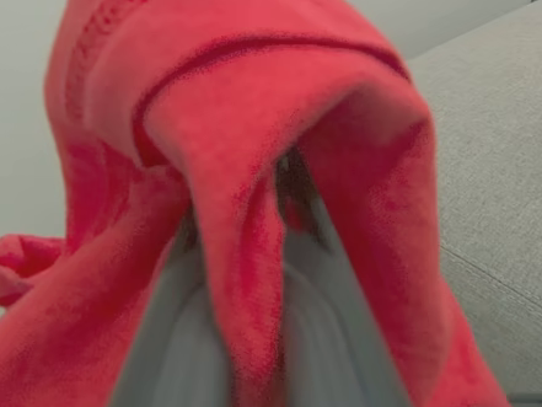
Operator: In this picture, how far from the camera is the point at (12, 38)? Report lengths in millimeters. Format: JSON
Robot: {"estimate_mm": 597}
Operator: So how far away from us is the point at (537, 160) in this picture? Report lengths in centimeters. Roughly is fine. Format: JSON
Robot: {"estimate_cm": 49}
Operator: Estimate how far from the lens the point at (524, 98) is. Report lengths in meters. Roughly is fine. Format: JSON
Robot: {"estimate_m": 0.57}
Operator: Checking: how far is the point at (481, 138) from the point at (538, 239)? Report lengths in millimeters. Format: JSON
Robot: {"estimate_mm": 122}
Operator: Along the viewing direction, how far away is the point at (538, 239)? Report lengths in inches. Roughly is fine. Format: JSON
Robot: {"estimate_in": 17}
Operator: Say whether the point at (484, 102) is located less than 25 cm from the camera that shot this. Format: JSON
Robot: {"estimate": false}
